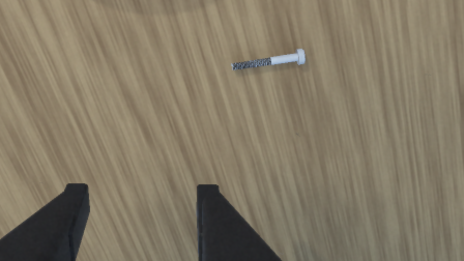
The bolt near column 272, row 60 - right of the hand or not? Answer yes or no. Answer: Yes
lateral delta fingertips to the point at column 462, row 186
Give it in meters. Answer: 0.129 m to the right
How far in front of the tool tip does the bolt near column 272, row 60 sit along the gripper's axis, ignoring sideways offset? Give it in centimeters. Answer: Approximately 6.3 cm
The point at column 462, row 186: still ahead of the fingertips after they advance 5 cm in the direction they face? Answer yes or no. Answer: Yes
